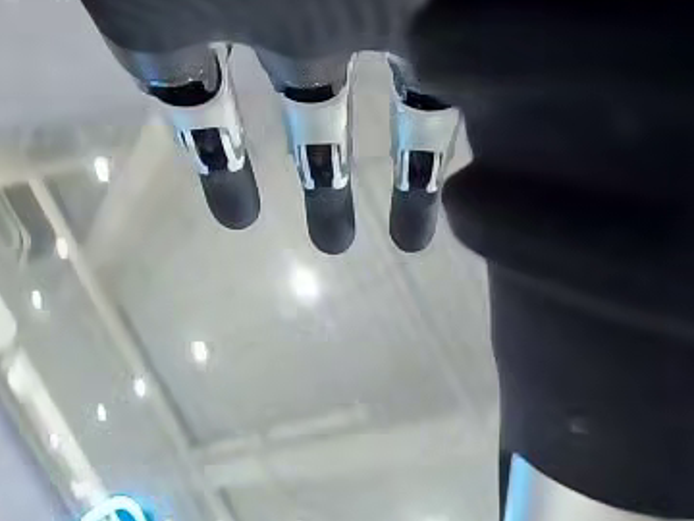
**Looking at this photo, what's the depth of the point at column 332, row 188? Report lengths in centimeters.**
~18cm.

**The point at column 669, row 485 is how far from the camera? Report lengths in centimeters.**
~6cm.

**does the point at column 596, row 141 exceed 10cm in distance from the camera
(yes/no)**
No.

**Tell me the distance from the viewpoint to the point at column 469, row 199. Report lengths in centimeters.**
~6cm.

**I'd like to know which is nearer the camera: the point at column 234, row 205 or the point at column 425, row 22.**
The point at column 425, row 22.

